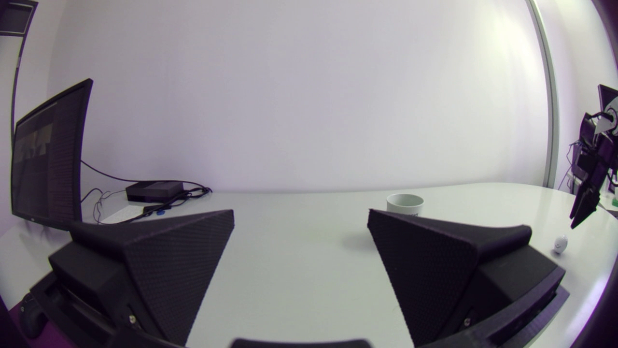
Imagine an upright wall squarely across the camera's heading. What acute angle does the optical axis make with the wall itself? Approx. 77 deg.
